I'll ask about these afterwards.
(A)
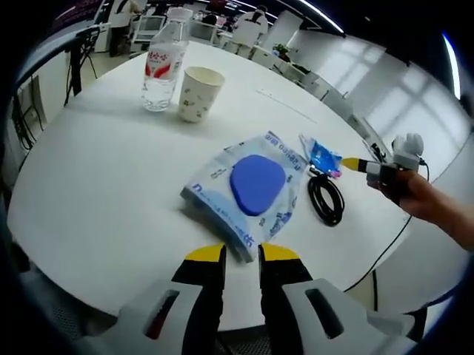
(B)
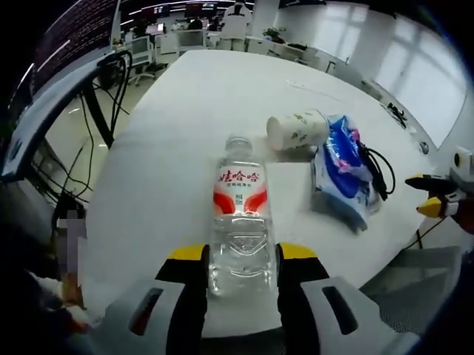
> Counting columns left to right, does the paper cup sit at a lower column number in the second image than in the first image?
no
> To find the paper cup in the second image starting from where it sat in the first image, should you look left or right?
right
